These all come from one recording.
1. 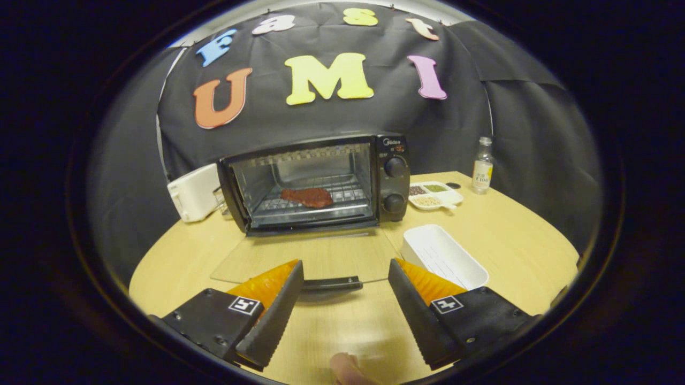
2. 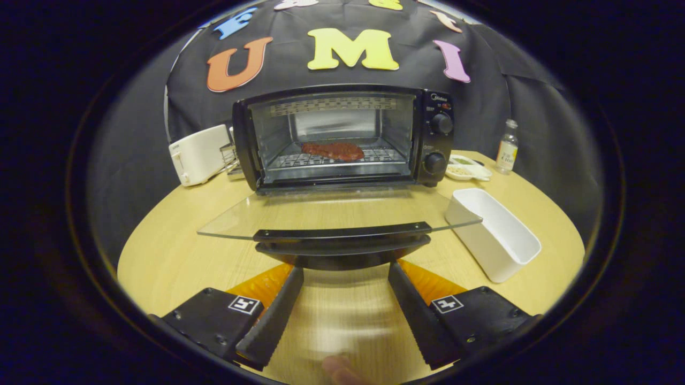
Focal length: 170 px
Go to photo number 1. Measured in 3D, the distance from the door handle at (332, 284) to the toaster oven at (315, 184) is 368 mm.
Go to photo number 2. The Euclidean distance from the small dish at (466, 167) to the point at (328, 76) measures 576 mm.
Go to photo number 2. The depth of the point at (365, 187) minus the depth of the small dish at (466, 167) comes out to -84 mm.
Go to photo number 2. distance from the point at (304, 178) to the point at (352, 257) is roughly 211 mm
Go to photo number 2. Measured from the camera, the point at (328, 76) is 478 mm away.
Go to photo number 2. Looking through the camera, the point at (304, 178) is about 281 mm away.
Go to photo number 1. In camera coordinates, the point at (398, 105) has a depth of 610 mm.
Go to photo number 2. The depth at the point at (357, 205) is 270 mm.
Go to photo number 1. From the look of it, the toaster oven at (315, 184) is 489 mm from the camera.
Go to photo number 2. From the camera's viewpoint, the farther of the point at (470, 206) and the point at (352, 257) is the point at (470, 206).
